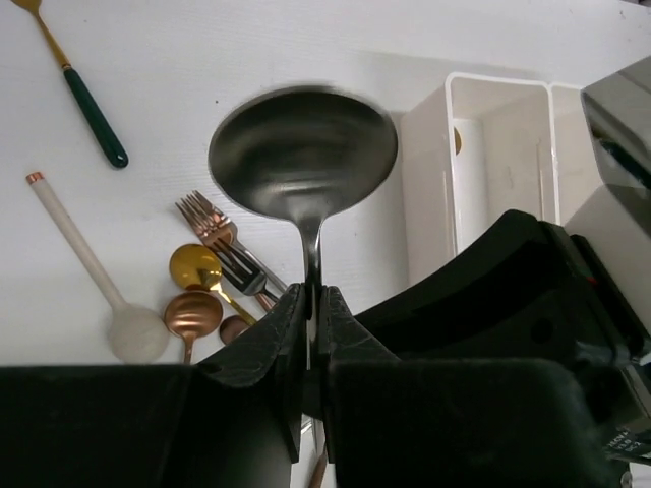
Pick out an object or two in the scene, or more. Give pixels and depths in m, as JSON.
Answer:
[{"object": "silver spoon", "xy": [303, 153], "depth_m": 0.116}]

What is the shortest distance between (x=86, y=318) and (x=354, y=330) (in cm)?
30.9

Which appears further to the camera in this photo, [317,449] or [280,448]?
[317,449]

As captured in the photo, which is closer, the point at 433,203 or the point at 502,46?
the point at 433,203

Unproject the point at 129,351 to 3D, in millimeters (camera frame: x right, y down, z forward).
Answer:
(-160, 82, 318)

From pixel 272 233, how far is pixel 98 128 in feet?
0.561

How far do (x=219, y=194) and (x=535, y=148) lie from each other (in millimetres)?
340

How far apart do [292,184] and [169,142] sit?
27.5 centimetres

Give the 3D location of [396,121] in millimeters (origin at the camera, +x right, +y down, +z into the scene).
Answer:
(77, -146, 453)

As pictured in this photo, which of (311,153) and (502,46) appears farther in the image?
(502,46)

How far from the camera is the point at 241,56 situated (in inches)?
14.91

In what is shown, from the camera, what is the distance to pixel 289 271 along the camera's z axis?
399 millimetres

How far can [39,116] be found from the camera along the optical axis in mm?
311

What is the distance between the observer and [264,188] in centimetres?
12.1

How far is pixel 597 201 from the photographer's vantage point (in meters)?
0.136

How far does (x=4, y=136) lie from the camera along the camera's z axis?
11.88 inches

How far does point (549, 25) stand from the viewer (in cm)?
56.6

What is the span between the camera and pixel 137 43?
341mm
